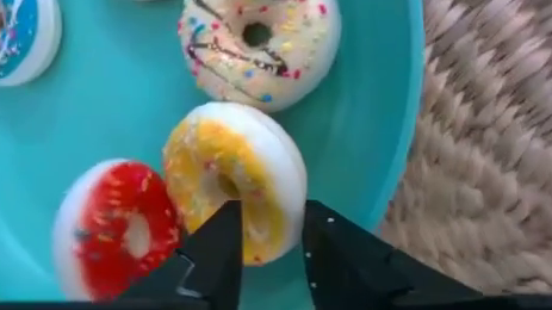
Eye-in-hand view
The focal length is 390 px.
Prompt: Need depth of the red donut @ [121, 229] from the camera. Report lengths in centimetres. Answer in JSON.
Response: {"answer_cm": 11.7}

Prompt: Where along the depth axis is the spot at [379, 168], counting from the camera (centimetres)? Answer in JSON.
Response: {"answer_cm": 11.1}

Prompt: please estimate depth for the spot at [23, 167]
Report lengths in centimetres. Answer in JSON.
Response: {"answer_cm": 15.7}

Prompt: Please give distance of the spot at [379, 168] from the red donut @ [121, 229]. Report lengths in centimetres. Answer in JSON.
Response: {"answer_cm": 8.0}

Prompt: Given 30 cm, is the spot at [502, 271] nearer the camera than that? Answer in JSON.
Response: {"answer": true}

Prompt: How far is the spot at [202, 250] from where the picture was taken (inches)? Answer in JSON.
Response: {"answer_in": 2.9}

